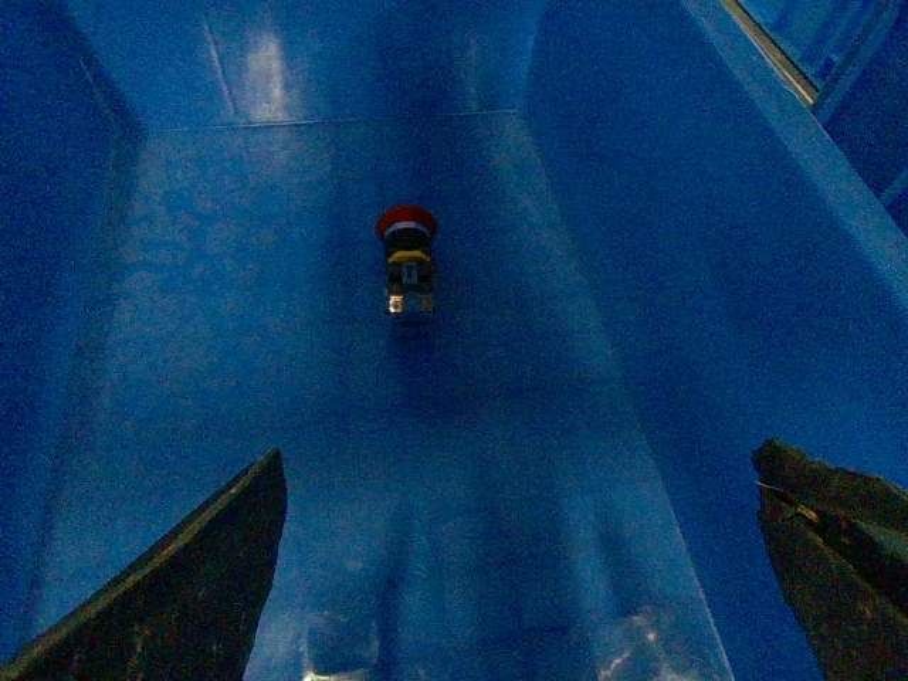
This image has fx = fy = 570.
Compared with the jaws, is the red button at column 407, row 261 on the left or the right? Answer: left
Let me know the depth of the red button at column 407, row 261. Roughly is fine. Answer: 33 cm
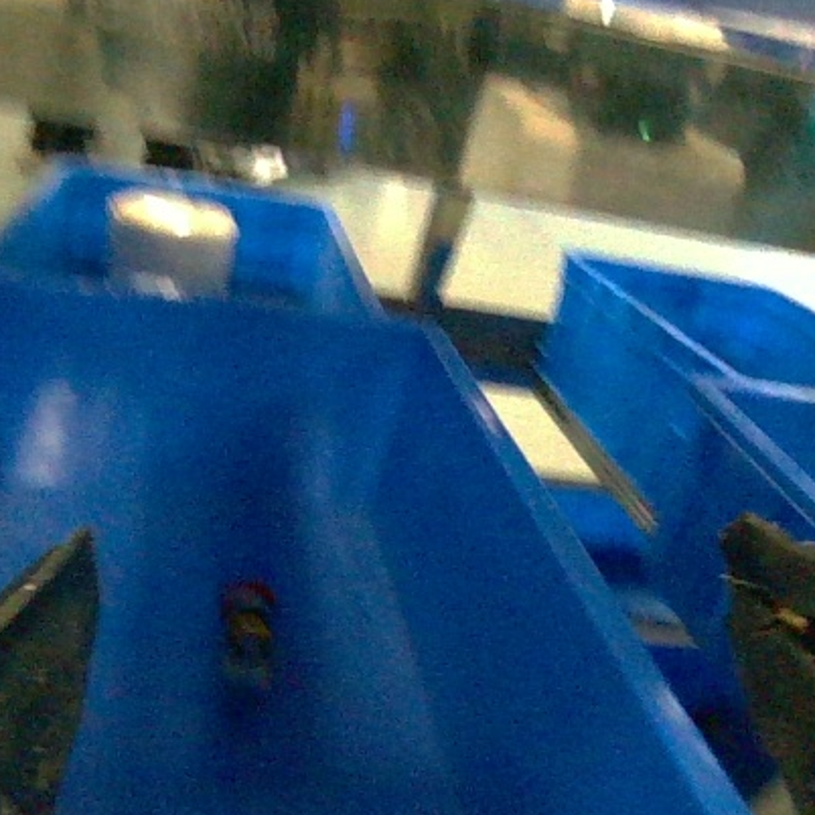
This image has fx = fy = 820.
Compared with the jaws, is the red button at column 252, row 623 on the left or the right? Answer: left
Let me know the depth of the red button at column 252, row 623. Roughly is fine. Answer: 50 cm
